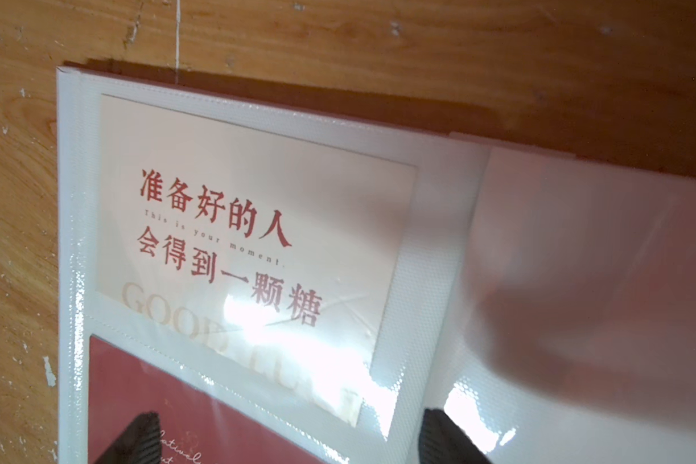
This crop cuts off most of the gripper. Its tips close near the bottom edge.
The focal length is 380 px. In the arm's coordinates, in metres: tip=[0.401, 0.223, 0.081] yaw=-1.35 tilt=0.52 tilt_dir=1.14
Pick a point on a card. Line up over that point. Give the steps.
Card: at (252, 227)
Going straight down, the gripper lands at: (353, 343)
Error right in the picture ≈ -0.043 m
Error up in the picture ≈ 0.037 m
Picture right, in the arm's axes = (cos(yaw), sin(yaw)) = (cos(-1.35), sin(-1.35)) = (0.219, -0.976)
Picture up, in the arm's axes = (-sin(yaw), cos(yaw)) = (0.976, 0.219)
Move = error right * picture right + error up * picture up = -0.043 * (0.219, -0.976) + 0.037 * (0.976, 0.219) = (0.027, 0.050) m
Goal = tip + move = (0.401, 0.223) + (0.027, 0.050) = (0.428, 0.273) m
Length of the move = sqrt(0.027^2 + 0.050^2) = 0.057 m
Lined up to begin with (within 0.02 m)? 0.057 >= 0.02, so no
